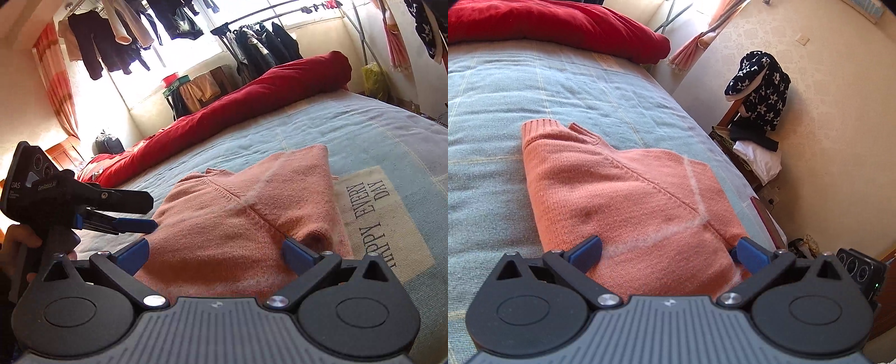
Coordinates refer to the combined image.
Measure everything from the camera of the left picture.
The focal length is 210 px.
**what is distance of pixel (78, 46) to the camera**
about 129.4 cm

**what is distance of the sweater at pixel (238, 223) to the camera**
about 17.3 cm

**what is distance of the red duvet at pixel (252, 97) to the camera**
about 71.5 cm

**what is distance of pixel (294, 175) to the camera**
about 19.4 cm

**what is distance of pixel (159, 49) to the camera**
about 213.3 cm

